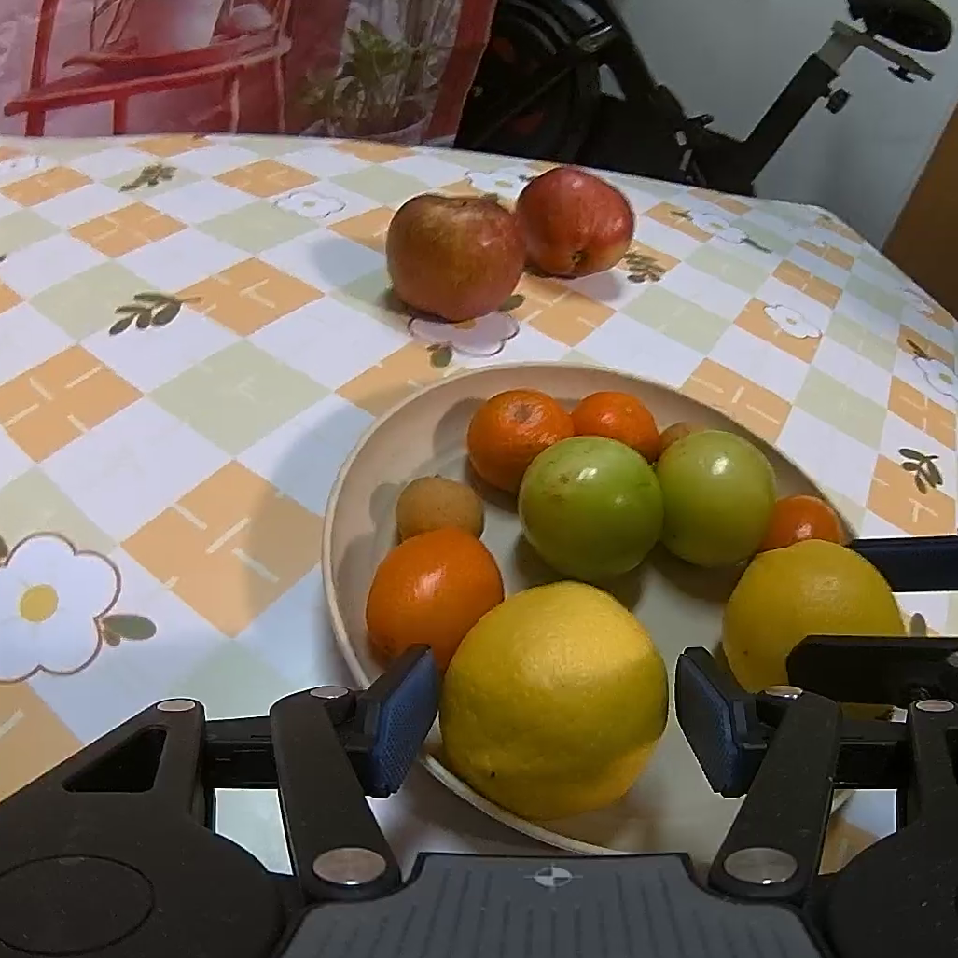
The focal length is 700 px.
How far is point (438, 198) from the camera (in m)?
0.304
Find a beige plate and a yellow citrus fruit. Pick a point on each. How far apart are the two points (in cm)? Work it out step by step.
Beige plate: pixel (669, 811), depth: about 18.3 cm
Yellow citrus fruit: pixel (555, 688), depth: about 14.0 cm
Offset in the image plane: about 6.0 cm
Depth offset = 18.3 - 14.0 = 4.3 cm
Straight-line distance = sqrt(offset in the image plane^2 + depth offset^2) = sqrt(6.0^2 + 4.3^2) = 7.4 cm
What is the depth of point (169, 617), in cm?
18.7
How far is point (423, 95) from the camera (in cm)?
116.8
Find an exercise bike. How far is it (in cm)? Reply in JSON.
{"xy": [539, 104], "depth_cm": 130.7}
